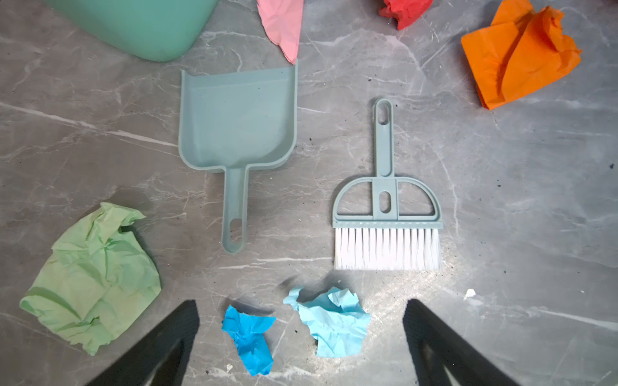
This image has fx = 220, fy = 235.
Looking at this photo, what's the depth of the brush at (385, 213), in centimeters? 22.5 cm
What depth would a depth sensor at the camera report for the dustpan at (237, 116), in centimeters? 24.3 cm
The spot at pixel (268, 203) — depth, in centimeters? 23.3 cm
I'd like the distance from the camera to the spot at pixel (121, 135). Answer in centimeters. 24.9 cm
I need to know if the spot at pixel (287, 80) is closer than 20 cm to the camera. No
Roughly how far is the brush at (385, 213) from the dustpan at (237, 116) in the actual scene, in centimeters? 18.9 cm
